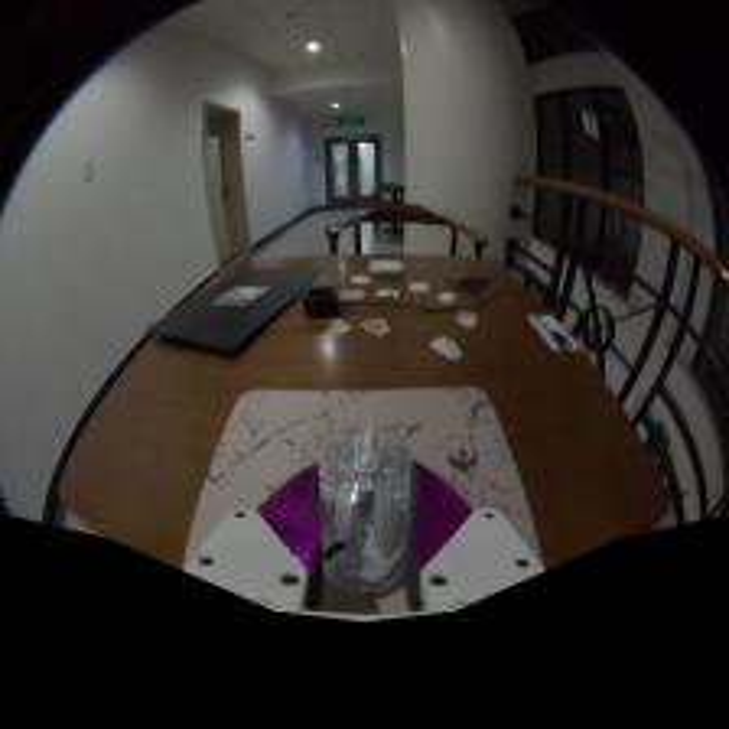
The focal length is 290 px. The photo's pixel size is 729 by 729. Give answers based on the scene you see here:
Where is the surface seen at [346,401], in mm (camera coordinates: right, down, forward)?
(-18, 38, 278)

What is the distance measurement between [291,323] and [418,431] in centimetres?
25.4

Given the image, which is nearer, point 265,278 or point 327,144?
point 265,278

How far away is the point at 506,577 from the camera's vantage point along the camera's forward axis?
64 millimetres

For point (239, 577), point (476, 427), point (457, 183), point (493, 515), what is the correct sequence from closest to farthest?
point (239, 577) < point (493, 515) < point (476, 427) < point (457, 183)

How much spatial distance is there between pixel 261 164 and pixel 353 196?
3223 mm

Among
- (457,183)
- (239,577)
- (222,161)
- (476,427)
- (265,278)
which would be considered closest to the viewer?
(239,577)

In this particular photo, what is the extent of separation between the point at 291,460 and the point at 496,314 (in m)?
0.379

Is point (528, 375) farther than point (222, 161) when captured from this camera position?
No

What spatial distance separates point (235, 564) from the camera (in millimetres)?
71

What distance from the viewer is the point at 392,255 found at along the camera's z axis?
0.677m

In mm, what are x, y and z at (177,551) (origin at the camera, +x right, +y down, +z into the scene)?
(-145, 146, 143)

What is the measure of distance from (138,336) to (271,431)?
2.168m

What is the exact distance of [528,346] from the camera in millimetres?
351

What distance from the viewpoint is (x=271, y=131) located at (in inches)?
128.18

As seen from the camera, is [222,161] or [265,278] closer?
[265,278]

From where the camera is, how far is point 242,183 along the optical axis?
2853 mm

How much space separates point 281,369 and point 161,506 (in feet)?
0.678

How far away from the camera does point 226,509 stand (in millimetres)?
181

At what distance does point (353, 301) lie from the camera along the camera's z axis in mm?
463

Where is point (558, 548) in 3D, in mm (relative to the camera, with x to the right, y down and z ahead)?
(147, 141, 140)

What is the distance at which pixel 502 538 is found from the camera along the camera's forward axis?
8.6 cm

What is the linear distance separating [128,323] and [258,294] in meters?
1.857
